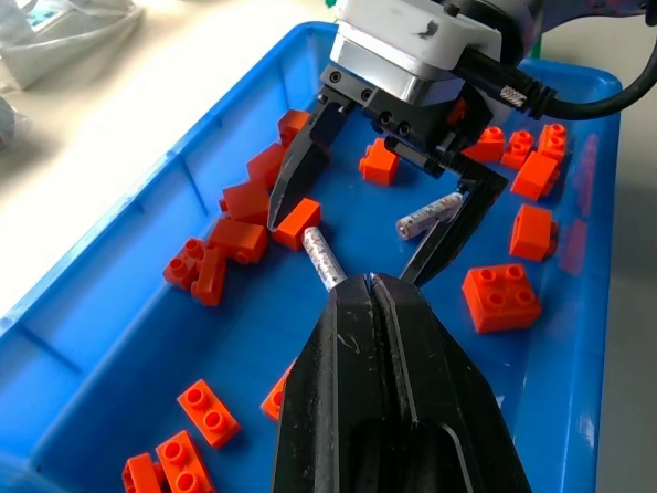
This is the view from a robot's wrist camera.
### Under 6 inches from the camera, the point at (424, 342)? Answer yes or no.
Yes

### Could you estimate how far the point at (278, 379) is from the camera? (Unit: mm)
217 millimeters

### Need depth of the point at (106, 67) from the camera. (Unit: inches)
16.4 inches

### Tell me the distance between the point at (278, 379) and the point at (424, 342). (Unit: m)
0.164 meters

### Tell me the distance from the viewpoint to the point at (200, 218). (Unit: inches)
10.6 inches

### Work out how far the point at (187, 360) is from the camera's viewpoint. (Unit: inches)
8.9 inches

